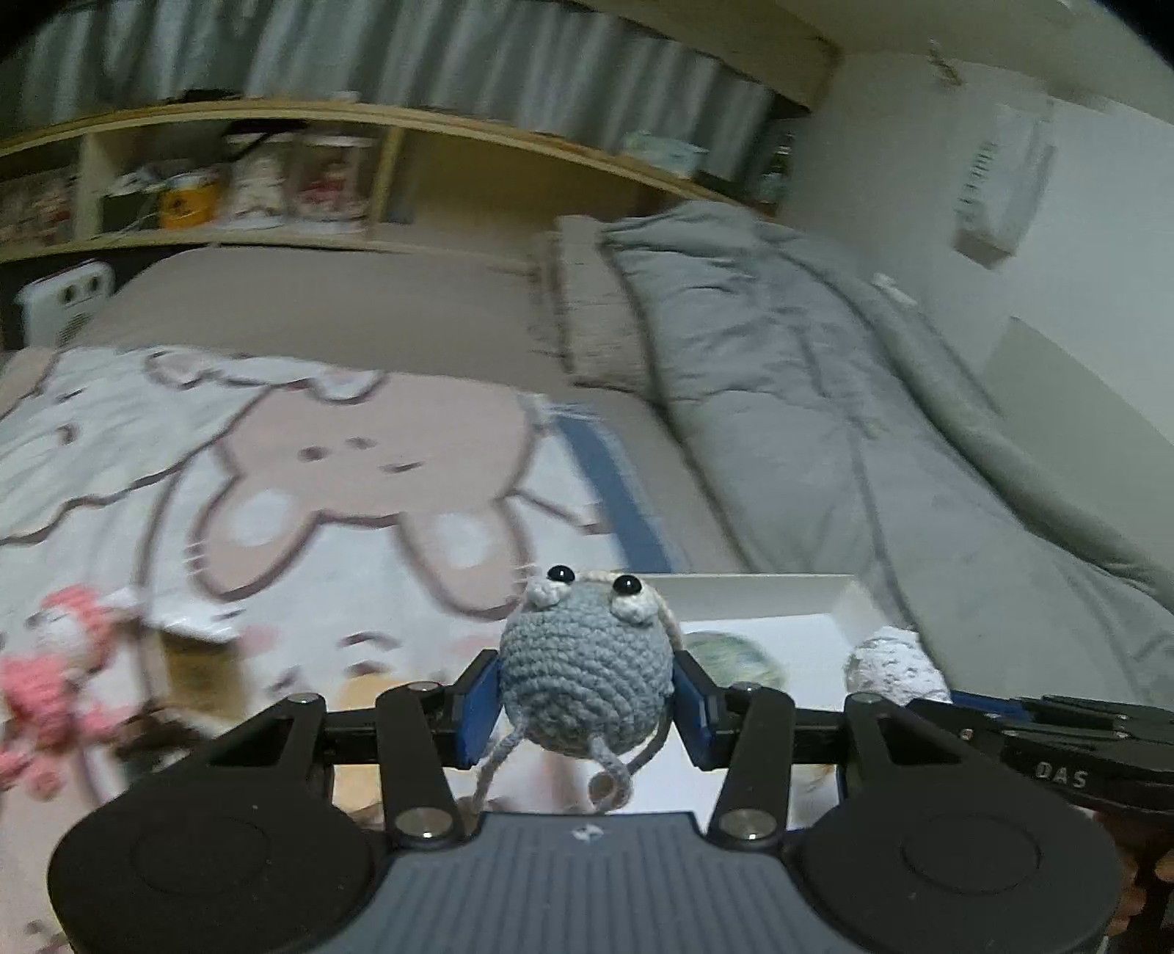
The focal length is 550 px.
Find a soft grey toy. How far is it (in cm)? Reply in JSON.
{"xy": [588, 647], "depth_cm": 12.4}
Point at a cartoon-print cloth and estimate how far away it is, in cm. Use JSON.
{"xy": [365, 518], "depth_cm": 42.4}
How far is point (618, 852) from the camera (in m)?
0.06
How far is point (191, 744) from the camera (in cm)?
19.5
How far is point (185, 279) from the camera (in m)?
0.66
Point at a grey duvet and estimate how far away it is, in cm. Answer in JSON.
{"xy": [845, 445], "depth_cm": 60.0}
